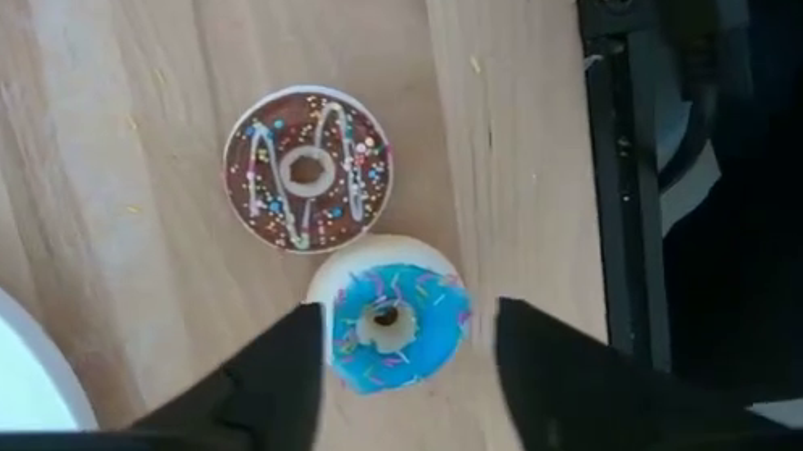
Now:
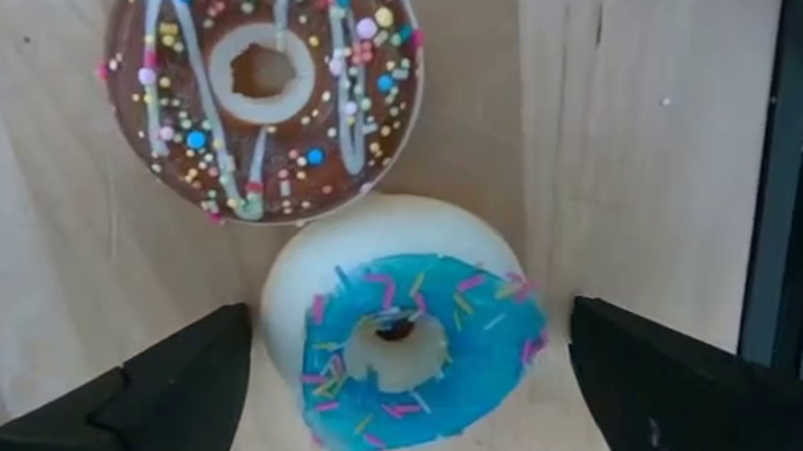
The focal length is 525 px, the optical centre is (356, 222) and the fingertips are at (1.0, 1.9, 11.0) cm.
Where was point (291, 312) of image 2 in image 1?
[325, 301]
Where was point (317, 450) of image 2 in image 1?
[343, 391]
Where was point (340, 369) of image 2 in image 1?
[354, 337]
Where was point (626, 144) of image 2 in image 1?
[514, 201]
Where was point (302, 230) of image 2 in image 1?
[331, 255]
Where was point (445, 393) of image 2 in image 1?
[417, 349]
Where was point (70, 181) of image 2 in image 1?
[191, 236]
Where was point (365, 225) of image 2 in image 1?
[365, 251]
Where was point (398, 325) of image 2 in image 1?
[388, 314]
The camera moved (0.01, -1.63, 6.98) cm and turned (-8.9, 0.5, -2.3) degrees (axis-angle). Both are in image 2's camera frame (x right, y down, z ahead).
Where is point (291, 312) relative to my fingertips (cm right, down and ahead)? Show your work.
Same point in image 1: (325, 301)
Lens distortion: small
Corrected for the turn = (325, 301) rotated by (8.9, -0.5, 2.3) degrees = (319, 218)
Disparity in y = 218 - 312 = -94 px
Pixels from centre = 218 - 222 = -4 px
Depth = (focal length * move down - pixels from centre * move ahead) / disparity = (525 * (-1.63) - (-4) * 6.98) / (-94) = (-855.75 - (-27.92)) / (-94) = -827.83 / (-94) = 8.8 cm
Right of the camera = (x - centre x) * depth / focal length = (291 - 356) * 8.8 / 525 = -1.1 cm
Down from the camera = (y - centre y) * depth / focal length = (312 - 222) * 8.8 / 525 = 1.5 cm
From the fingertips = (right, down, depth) - fingertips = (-1.1, 1.5, 8.8) - (1.0, 1.9, 11.0) = (-2.1, -0.4, -2.2) cm
Between the fingers? maybe
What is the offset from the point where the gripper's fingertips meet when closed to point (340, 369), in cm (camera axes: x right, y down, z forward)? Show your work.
Same point in image 1: (354, 337)
Lens distortion: small
Corrected for the turn = (354, 337) rotated by (8.9, -0.5, 2.3) degrees = (347, 253)
Disparity in y = 253 - 369 = -116 px
Pixels from centre = 253 - 222 = 31 px
Depth = (focal length * move down - pixels from centre * move ahead) / disparity = (525 * (-1.63) - 31 * 6.98) / (-116) = (-855.75 - 216.38) / (-116) = -1072.13 / (-116) = 9.2 cm
Right of the camera = (x - centre x) * depth / focal length = (340 - 356) * 9.2 / 525 = -0.3 cm
Down from the camera = (y - centre y) * depth / focal length = (369 - 222) * 9.2 / 525 = 2.6 cm
From the fingertips = (right, down, depth) - fingertips = (-0.3, 2.6, 9.2) - (1.0, 1.9, 11.0) = (-1.3, 0.7, -1.8) cm
Between the fingers? yes
